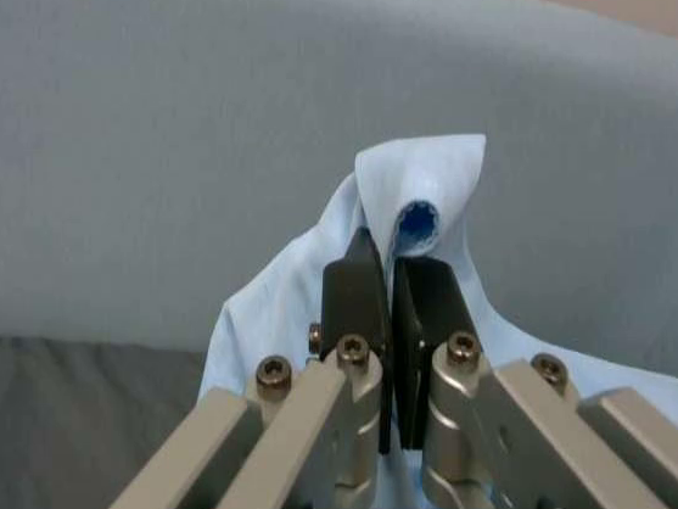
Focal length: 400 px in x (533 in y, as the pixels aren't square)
cloth visible?

Yes.

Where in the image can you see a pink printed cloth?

Pink printed cloth not visible.

What's nearer the camera in this picture, the surface at (x=351, y=250) or the surface at (x=318, y=57)?

The surface at (x=351, y=250).

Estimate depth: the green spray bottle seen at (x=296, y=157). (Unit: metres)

No green spray bottle in view.

